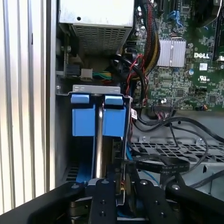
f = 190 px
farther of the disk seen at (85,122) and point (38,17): Point (38,17)
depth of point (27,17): 30.4 centimeters
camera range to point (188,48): 30.8 centimeters
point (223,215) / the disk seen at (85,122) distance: 12.6 centimeters
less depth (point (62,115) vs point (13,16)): Point (62,115)
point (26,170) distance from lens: 33.4 centimeters
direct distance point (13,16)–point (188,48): 29.5 centimeters
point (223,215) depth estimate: 7.5 centimeters
